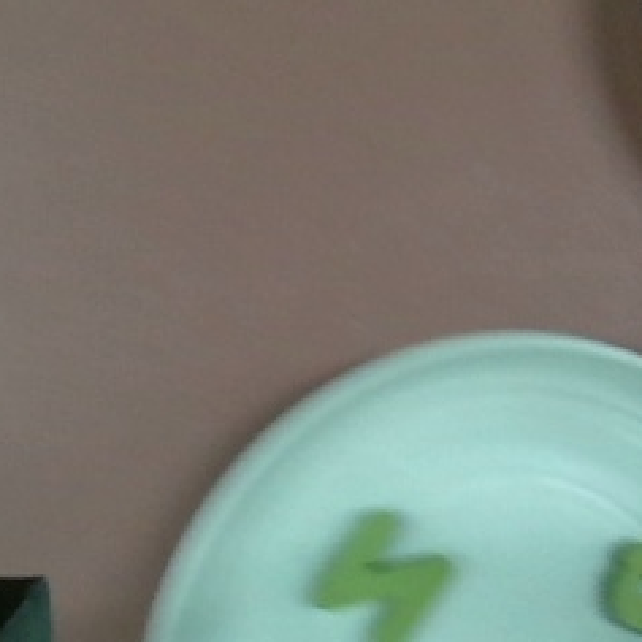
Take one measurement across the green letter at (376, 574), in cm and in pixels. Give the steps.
Real span ≈ 2.9 cm
Edges: (341, 548), (423, 611)
Apparent span = √((423 − 341)² + (611 − 548)²) = 103 px
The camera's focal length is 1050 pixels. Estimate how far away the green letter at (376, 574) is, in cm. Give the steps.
Distance from the camera = focal length × real span / apparent span = 1050 × 2.9 / 103 = 29.6 cm
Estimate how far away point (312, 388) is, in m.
0.303
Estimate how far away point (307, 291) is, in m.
0.306
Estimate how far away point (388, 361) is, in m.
0.285
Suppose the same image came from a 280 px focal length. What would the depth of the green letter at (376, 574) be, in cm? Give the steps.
Distance from the camera = focal length × real span / apparent span = 280 × 2.9 / 103 = 7.9 cm
